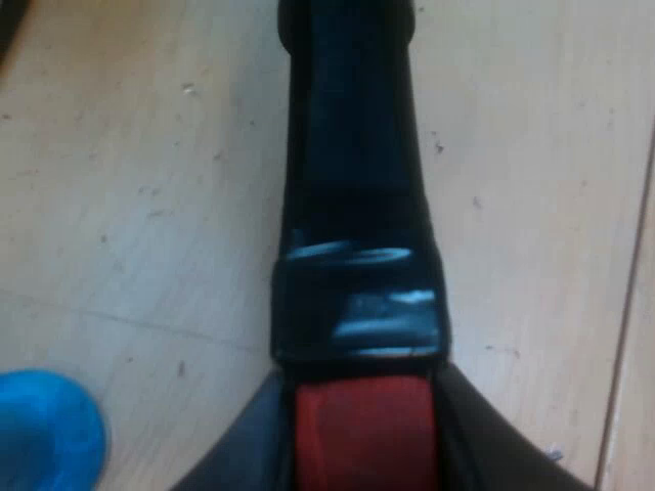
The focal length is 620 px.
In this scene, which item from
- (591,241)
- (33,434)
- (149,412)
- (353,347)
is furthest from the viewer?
(591,241)

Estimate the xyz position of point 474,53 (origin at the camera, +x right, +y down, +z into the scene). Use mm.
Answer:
(57, -85, 256)

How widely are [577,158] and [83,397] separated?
20.1 cm

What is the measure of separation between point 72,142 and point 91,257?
0.154 ft

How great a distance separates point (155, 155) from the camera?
24.0 cm

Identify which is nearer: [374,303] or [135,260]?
[374,303]

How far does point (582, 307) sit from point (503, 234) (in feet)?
0.128

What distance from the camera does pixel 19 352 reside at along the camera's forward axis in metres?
0.218

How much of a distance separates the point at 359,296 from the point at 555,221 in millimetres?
168

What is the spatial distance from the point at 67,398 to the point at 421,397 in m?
0.151

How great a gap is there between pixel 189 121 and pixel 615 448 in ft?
0.646

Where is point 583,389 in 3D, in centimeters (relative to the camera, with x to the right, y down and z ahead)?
(8.8, 4.5, 22.2)

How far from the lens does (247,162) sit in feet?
0.789

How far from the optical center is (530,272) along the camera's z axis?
232 mm

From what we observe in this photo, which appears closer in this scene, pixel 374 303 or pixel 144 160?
pixel 374 303

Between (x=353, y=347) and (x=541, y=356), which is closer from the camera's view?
(x=353, y=347)

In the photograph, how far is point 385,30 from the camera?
115 millimetres

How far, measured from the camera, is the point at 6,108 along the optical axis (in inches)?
9.54

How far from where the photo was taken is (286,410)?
9.8 centimetres

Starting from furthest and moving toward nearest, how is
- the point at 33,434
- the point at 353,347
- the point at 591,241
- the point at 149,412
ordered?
the point at 591,241
the point at 149,412
the point at 33,434
the point at 353,347

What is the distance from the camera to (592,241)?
9.31 inches

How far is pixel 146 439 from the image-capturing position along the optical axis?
0.696ft

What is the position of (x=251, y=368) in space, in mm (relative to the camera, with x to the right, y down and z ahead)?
(-30, 38, 220)
